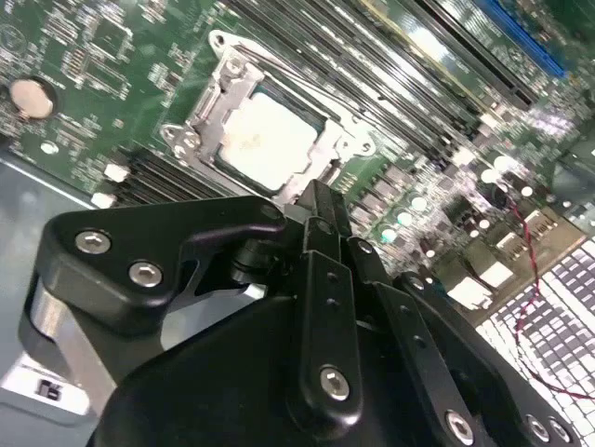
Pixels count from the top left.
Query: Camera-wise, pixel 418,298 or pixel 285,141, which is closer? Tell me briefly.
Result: Pixel 418,298, by the look of it.
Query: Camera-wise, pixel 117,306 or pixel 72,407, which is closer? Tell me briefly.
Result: Pixel 117,306, by the look of it.
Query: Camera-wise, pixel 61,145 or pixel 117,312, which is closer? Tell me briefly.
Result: Pixel 117,312, by the look of it.
